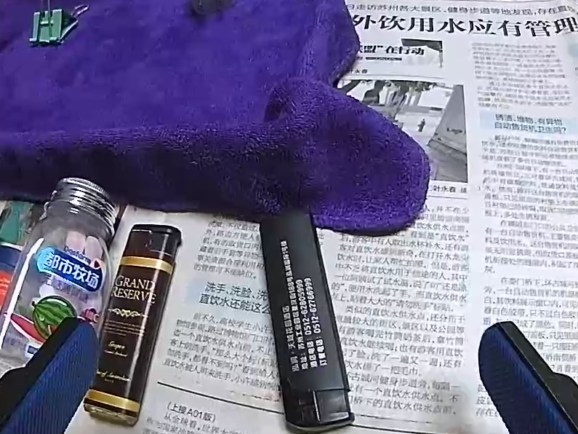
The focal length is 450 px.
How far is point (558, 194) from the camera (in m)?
0.160
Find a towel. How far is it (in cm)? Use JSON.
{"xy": [150, 92], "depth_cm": 23.8}
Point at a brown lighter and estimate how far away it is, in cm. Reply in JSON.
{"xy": [136, 317], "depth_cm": 15.6}
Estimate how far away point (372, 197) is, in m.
0.172
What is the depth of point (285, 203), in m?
0.173
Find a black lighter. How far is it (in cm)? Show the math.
Position in the image: (304, 325)
Endpoints: (272, 327), (334, 317)
Span in pixels = sqrt((334 - 272)^2 + (327 - 317)^2) = 63 px
True span ≈ 2.1 cm
Depth = focal length * true span / span in pixels = 450 * 2.1 / 63 = 15.0 cm
